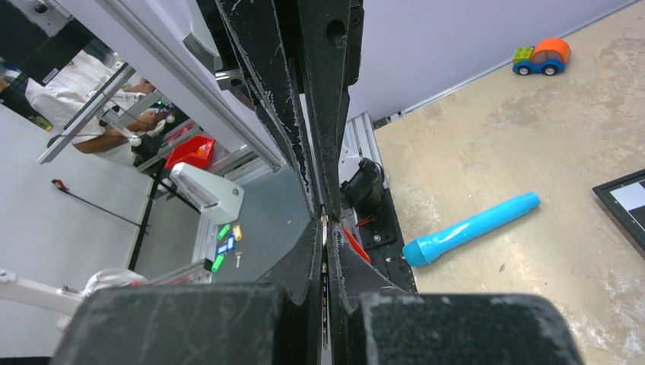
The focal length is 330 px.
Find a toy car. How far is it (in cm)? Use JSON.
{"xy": [543, 58], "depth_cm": 65.8}
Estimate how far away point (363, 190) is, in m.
0.608
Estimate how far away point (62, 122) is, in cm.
138.8
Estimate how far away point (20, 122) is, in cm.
230.3
